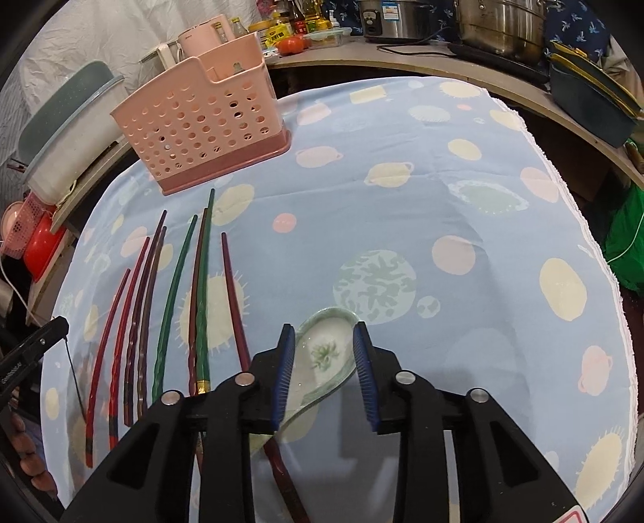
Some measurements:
How far into the scene is the ceramic spoon at <322, 358>, counting from the camera?
Answer: It's 13.5 centimetres away.
Nearer to camera: the planet-print cloth at <403, 209>, or the pink holder at <201, 121>?
Answer: Should be the planet-print cloth.
Can you tell how far pixel <369, 235> is from the camera?
Answer: Its depth is about 17.0 centimetres.
Is pixel <477, 117> less than 40 centimetres out from the lens?
Answer: Yes
